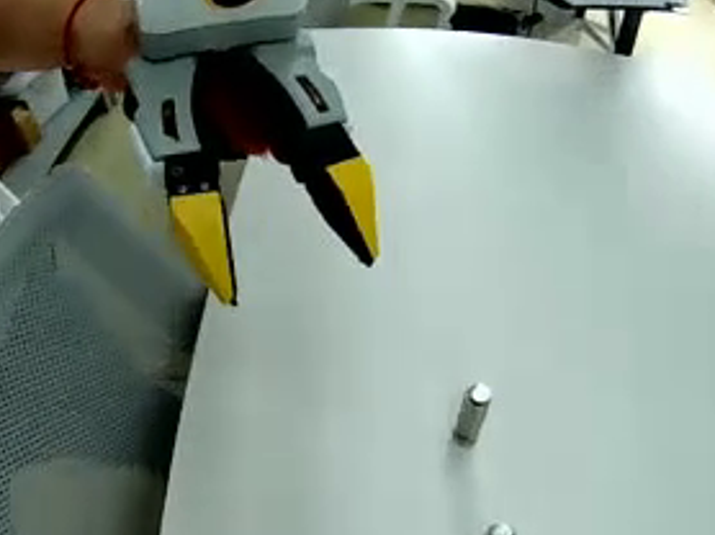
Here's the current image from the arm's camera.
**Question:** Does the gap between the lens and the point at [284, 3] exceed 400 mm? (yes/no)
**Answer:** No

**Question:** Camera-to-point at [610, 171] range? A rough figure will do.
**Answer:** 522 mm

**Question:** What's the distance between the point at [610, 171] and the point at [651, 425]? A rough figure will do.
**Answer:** 290 mm

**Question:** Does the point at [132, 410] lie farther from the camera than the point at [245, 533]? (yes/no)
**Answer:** Yes

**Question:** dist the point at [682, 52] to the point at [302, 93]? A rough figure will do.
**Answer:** 3202 mm

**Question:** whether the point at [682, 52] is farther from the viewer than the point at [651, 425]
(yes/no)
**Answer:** Yes

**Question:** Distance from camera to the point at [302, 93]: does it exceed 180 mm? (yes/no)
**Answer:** Yes

